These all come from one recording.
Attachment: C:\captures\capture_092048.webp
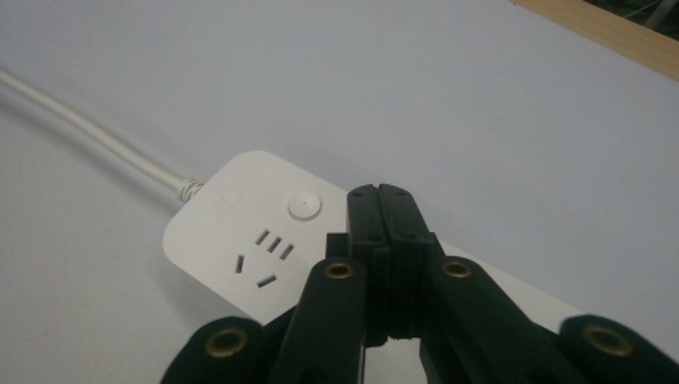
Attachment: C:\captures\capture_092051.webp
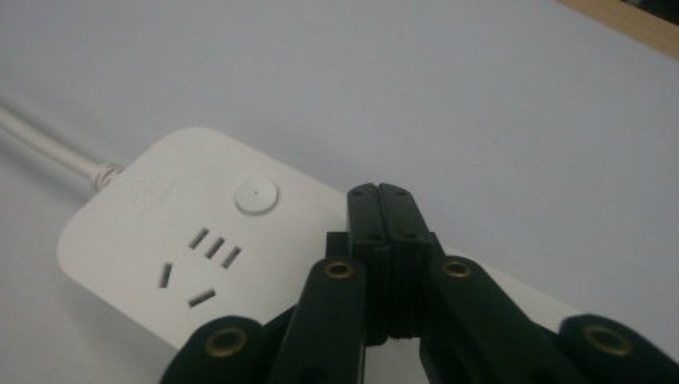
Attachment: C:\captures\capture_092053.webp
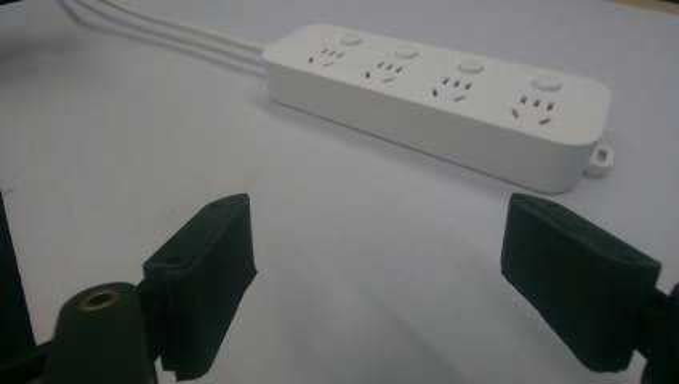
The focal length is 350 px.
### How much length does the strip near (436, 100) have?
7.4 in.

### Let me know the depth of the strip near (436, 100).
7.1 in.

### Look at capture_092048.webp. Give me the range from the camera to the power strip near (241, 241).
5.7 in.

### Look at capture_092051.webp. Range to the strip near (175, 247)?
4.2 in.

